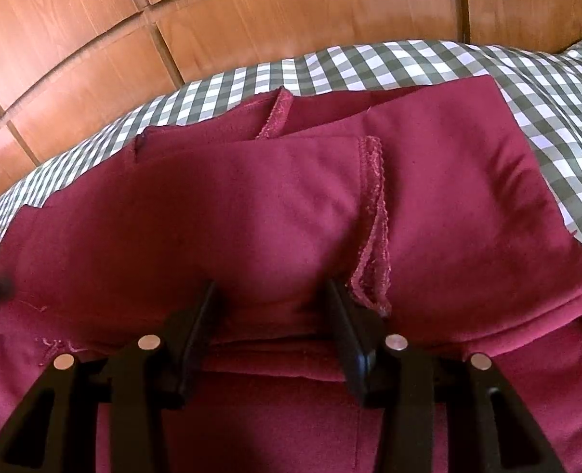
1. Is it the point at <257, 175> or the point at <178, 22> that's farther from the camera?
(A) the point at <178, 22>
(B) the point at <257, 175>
(A) the point at <178, 22>
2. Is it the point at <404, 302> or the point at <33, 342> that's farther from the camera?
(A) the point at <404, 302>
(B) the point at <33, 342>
(B) the point at <33, 342>
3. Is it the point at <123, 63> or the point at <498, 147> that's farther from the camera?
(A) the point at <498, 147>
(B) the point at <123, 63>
(B) the point at <123, 63>
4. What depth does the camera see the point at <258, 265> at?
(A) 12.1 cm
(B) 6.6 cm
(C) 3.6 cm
(A) 12.1 cm
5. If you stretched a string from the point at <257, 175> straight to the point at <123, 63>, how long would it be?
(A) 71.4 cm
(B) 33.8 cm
(B) 33.8 cm
